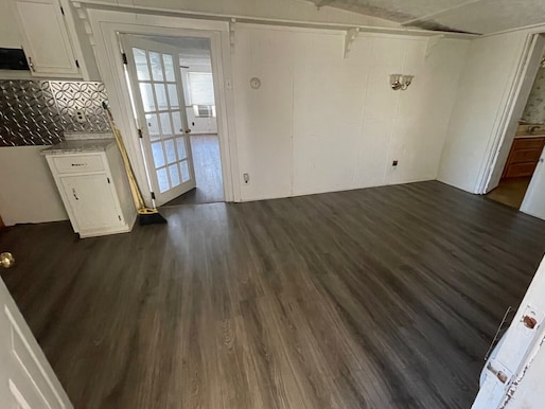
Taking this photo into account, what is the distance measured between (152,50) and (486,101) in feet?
15.2

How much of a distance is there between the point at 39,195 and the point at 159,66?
206 centimetres

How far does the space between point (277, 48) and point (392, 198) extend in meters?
2.62

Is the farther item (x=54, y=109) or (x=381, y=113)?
(x=381, y=113)

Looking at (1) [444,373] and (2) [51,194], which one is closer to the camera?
(1) [444,373]

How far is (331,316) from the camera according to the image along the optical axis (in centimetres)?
185

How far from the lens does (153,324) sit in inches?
73.3

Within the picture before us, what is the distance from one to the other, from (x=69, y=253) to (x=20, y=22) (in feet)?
6.88

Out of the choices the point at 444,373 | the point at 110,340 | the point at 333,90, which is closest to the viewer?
the point at 444,373

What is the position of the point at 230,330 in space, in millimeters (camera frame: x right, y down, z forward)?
(-264, 839, 1783)

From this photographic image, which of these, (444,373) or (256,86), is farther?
(256,86)

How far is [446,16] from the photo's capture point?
10.3 feet

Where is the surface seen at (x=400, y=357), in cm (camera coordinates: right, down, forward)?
(78, 93, 152)

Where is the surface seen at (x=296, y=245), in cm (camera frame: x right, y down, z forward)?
(27, 44, 280)

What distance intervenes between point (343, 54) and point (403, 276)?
301 cm

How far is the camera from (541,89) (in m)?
4.75

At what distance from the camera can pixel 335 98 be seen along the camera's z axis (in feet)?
12.6

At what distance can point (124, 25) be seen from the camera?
3063 mm

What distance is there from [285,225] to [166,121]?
2.11 meters

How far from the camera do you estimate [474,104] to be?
400 cm

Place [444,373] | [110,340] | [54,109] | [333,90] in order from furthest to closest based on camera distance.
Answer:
[333,90]
[54,109]
[110,340]
[444,373]

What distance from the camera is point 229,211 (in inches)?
144

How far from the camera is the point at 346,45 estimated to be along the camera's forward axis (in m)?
3.62
